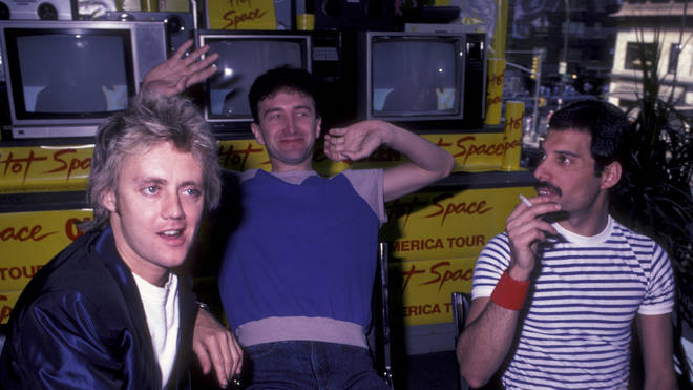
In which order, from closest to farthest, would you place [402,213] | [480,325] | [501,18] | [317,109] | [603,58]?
1. [480,325]
2. [317,109]
3. [402,213]
4. [501,18]
5. [603,58]

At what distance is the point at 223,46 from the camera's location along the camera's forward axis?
2.58 metres

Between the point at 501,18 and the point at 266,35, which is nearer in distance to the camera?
the point at 266,35

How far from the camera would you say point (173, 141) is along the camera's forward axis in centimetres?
118

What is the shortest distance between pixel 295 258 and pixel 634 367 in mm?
1360

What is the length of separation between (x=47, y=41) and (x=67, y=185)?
2.21ft

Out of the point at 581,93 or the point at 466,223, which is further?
the point at 581,93

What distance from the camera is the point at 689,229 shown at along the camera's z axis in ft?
8.98

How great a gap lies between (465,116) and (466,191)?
1.40 feet

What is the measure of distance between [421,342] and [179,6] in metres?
2.38

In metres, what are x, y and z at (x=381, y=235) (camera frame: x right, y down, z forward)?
(0.19, 0.22, 2.77)

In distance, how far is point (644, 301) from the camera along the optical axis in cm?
158

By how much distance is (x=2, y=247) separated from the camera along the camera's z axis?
230cm

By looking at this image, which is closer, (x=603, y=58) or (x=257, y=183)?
(x=257, y=183)

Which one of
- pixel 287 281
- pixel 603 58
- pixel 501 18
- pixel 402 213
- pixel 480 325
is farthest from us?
pixel 603 58

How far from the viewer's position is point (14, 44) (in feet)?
7.59

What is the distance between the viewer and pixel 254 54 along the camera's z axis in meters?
2.63

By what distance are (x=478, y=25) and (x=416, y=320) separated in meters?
1.91

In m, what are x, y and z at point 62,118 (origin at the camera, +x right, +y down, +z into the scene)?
(-1.35, -0.36, 2.43)

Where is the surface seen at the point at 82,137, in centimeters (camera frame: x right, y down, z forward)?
(-128, -28, 248)

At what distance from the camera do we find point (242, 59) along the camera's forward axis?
261 centimetres

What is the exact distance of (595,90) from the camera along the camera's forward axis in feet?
46.7

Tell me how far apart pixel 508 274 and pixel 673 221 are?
1817 mm
